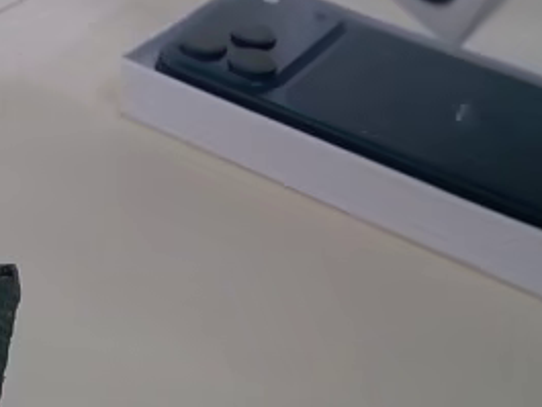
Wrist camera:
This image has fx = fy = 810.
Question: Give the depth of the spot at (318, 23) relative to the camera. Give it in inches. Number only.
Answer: 11.2

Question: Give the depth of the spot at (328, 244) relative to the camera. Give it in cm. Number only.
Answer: 23.7

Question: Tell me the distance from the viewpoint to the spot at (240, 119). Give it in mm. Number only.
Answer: 245

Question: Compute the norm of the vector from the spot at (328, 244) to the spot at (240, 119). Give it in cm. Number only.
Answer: 4.6

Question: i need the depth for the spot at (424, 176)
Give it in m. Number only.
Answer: 0.227

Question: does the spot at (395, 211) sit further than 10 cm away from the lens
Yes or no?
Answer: yes

